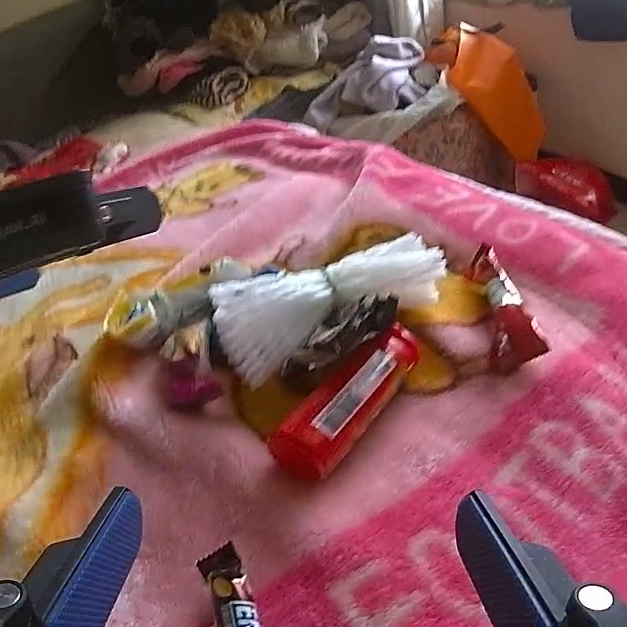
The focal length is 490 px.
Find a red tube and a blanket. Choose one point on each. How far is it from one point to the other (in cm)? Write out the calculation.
Red tube: pixel (313, 439), depth ≈ 20.8 cm
Blanket: pixel (613, 446), depth ≈ 19.7 cm
Gap across the image ≈ 14.5 cm
Depth gap = 20.8 − 19.7 = 1.1 cm
Distance = √(gap across the image² + depth gap²) = √(14.5² + 1.1²) = 14.5 cm
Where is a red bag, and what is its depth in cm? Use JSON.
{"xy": [570, 184], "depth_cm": 119.9}
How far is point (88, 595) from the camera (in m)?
0.082
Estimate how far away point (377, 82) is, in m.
1.241
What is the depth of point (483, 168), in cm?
135.9
